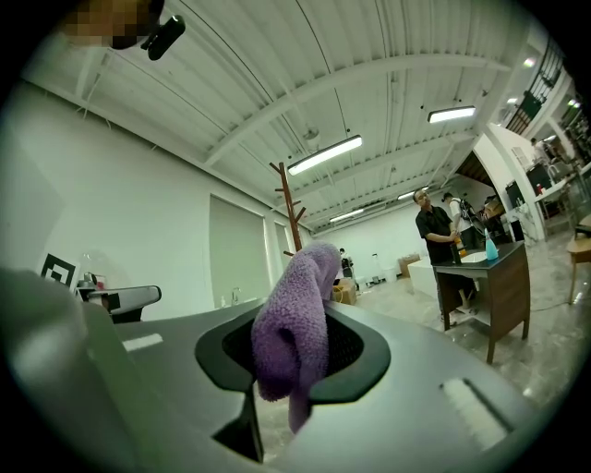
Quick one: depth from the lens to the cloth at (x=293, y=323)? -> 0.06 meters
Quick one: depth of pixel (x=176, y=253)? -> 1.20 meters
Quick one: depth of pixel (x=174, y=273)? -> 1.12 meters
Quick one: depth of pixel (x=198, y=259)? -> 1.42 meters
